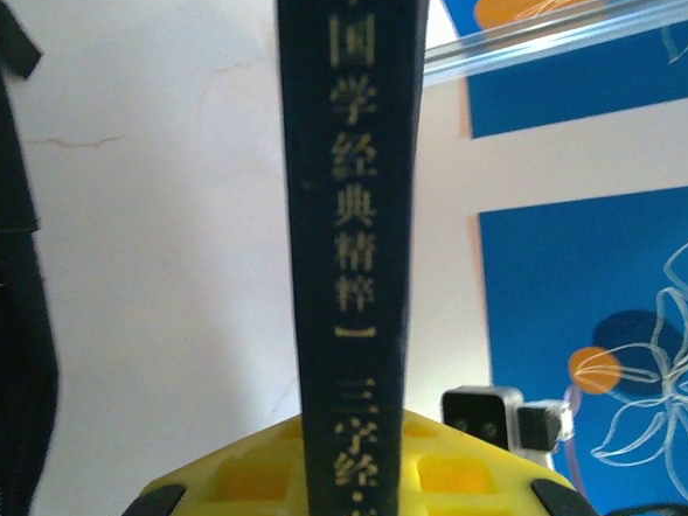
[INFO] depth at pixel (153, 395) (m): 0.28
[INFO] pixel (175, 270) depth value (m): 0.31
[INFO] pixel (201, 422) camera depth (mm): 313
